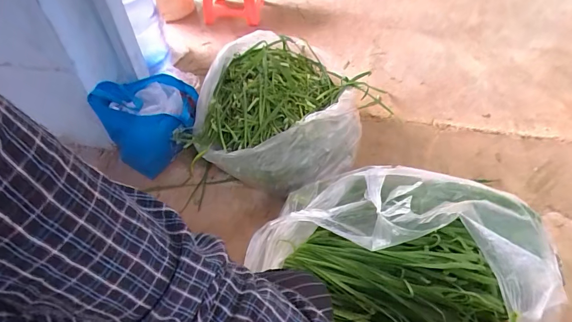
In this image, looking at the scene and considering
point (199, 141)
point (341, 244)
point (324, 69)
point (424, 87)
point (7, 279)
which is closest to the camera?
point (7, 279)

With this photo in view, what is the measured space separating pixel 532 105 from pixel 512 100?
71 millimetres

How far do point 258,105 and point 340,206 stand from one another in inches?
13.72

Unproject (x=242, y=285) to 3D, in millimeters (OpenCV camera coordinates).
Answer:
(-38, 109, 303)

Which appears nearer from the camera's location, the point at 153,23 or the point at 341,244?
the point at 341,244

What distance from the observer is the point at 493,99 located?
1192 mm

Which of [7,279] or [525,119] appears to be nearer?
[7,279]

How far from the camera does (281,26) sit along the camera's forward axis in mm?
1620

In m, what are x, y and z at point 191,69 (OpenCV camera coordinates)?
(-0.362, -0.351, 1.321)

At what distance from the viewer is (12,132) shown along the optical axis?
19.5cm

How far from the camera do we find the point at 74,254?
0.708 feet

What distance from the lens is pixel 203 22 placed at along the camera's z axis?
141.3cm

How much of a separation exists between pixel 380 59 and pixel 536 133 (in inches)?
25.33

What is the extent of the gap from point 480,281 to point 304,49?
75.5cm

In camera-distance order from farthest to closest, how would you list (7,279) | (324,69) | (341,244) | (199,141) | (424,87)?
(424,87) → (324,69) → (199,141) → (341,244) → (7,279)

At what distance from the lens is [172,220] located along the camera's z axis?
293mm

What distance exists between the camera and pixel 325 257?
2.472ft

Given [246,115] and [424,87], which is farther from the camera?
[424,87]

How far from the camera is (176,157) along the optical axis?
40.42 inches

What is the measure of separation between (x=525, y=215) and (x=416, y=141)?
1.490 ft

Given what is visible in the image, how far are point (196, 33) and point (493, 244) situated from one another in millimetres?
1251

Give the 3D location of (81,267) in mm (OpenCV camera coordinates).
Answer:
(-130, 67, 219)

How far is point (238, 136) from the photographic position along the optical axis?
2.988ft
